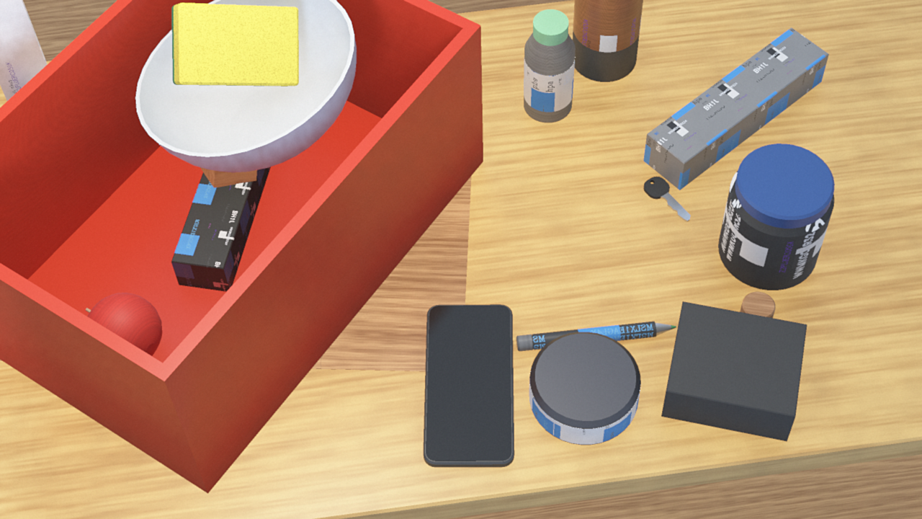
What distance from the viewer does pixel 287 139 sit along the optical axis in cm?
107.2

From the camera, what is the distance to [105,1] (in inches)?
105.25

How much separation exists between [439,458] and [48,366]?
11.97 inches

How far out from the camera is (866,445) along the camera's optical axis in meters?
1.10

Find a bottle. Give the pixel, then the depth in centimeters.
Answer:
(549,68), 122.9 centimeters

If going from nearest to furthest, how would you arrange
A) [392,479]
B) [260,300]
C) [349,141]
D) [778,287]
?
[260,300], [392,479], [778,287], [349,141]

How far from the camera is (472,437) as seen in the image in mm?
1102

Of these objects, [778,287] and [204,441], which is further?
[778,287]

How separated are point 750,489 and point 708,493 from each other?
62 mm

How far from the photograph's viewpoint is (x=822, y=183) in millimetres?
1116

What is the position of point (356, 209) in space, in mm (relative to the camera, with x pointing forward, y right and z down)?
(1085, -78, -38)

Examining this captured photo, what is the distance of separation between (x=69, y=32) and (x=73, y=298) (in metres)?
1.56

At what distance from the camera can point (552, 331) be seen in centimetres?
115.2

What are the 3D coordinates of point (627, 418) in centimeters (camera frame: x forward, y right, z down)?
(109.5, 12.7, 12.1)

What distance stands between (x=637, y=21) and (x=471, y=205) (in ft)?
0.72

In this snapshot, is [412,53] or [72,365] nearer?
[72,365]

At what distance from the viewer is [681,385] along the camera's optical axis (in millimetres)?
1087

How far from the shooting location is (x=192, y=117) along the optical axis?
3.854 feet

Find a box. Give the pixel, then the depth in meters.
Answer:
[735,108], 1.243 meters
